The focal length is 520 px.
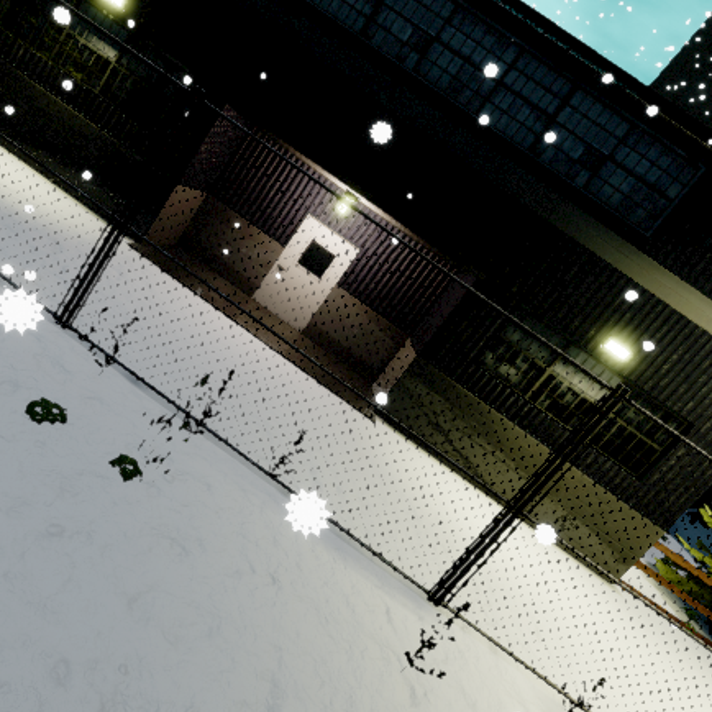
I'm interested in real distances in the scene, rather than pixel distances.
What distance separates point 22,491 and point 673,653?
1149 cm

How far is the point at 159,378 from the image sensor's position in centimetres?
635

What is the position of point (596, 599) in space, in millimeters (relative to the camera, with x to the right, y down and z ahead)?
(4208, 4309, 10369)

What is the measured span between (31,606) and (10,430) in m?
1.56

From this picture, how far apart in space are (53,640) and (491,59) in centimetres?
1073

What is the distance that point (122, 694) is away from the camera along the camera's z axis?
2.98 metres

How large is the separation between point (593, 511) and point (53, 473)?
10533 mm

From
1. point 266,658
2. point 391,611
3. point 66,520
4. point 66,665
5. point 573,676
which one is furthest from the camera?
point 573,676

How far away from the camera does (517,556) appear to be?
9.51 m

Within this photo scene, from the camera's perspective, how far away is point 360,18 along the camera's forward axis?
9.60m

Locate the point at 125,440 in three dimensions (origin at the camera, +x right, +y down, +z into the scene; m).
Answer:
(-2.22, 0.80, 4.86)

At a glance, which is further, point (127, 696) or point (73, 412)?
point (73, 412)

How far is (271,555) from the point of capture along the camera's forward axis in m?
4.96

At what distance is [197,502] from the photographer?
4.85 metres

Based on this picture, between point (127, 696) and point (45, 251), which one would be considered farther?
point (45, 251)

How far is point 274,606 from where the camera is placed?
444cm

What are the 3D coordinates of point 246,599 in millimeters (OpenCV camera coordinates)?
(-898, 1931, 4273)

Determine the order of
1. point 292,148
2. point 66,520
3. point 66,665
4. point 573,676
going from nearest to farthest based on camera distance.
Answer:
point 66,665 → point 66,520 → point 573,676 → point 292,148

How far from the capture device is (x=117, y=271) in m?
8.42

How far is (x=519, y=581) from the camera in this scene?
8597mm

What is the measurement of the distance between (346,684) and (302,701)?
52 cm

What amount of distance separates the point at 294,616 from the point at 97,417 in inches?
99.7

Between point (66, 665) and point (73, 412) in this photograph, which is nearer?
point (66, 665)
